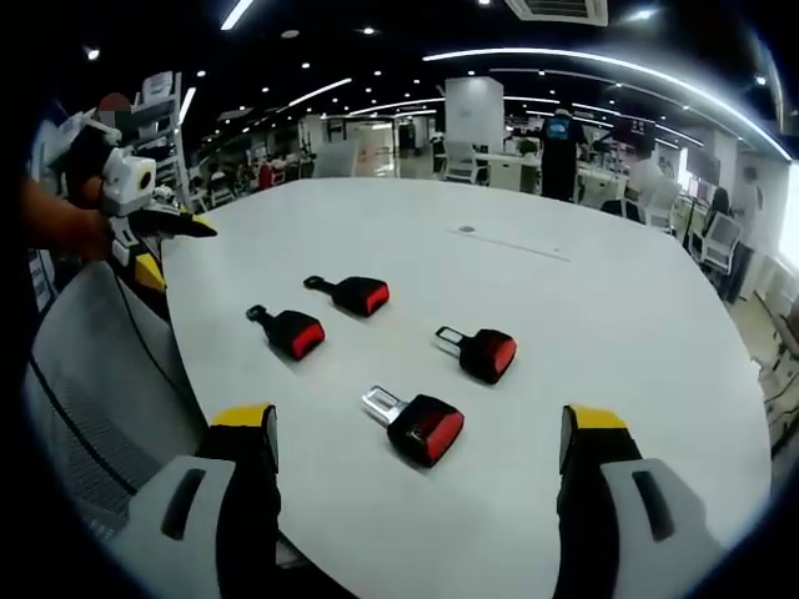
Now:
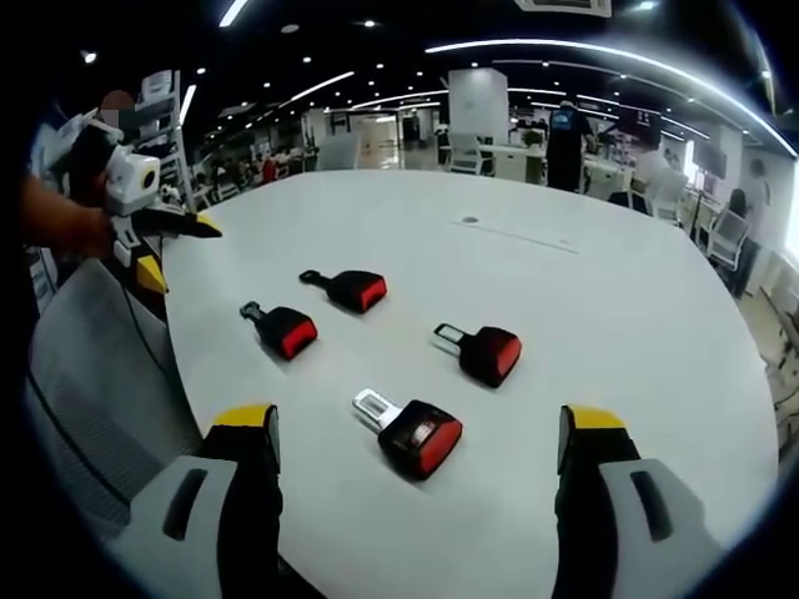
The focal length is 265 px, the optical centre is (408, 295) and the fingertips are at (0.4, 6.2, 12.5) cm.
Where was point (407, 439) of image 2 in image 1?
[415, 429]
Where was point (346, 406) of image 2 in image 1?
[356, 402]
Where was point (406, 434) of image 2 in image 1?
[414, 425]
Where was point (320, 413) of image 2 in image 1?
[329, 410]
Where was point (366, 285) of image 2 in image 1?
[371, 290]
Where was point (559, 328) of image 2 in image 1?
[552, 331]
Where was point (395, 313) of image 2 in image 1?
[397, 317]
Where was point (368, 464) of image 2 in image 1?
[377, 456]
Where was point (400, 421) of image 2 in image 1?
[407, 413]
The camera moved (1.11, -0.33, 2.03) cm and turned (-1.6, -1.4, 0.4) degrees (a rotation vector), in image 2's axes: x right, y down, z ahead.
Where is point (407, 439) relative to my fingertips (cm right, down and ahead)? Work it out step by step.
In image 1: (415, 429)
Lens distortion: too large to triangulate
Depth by eye ≈ 16.3 cm
Right of the camera ≈ 0.0 cm
Down from the camera ≈ 9.9 cm
Offset = (right, down, depth) − fingertips = (0.0, 9.9, 16.3) − (0.4, 6.2, 12.5) = (-0.4, 3.7, 3.8) cm
Would closing now pinch that exact spot? no
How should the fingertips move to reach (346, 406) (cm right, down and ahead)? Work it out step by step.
In image 1: (356, 402)
Lens distortion: too large to triangulate
Depth by eye ≈ 22.0 cm
Right of the camera ≈ -5.6 cm
Down from the camera ≈ 10.0 cm
Offset = (right, down, depth) − fingertips = (-5.6, 10.0, 22.0) − (0.4, 6.2, 12.5) = (-6.0, 3.8, 9.5) cm
Would closing now pinch that exact spot? no
